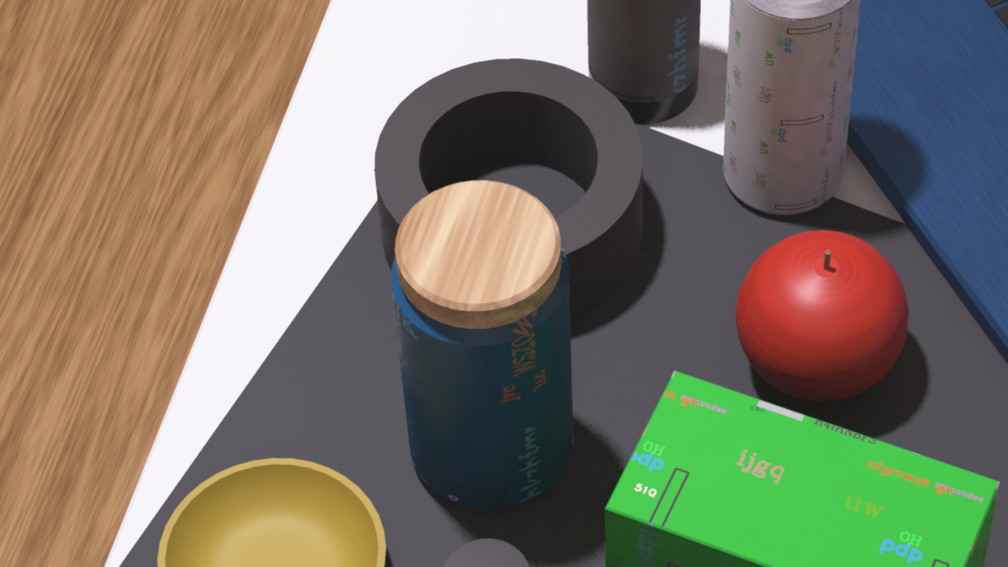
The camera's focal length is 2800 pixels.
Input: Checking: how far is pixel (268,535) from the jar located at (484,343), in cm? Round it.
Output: 15 cm.
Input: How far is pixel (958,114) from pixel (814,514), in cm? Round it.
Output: 27 cm.
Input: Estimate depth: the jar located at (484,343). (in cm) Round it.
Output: 104 cm.
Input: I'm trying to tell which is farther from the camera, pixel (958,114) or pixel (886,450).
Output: Pixel (958,114).
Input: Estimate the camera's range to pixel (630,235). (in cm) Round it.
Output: 119 cm.
